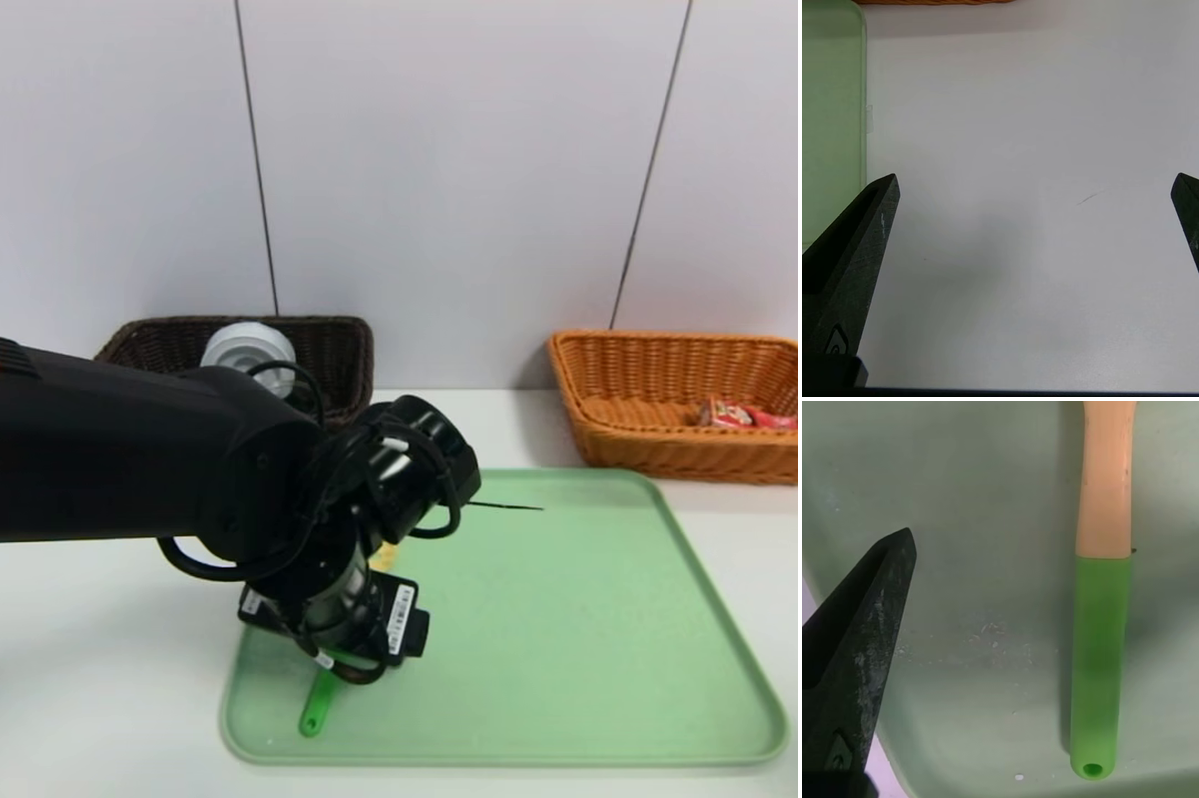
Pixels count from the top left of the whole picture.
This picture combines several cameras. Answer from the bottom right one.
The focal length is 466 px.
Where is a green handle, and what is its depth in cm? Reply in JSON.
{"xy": [1099, 646], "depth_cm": 12.7}
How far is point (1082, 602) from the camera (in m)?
0.123
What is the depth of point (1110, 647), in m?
0.126
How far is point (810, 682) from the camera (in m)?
0.077
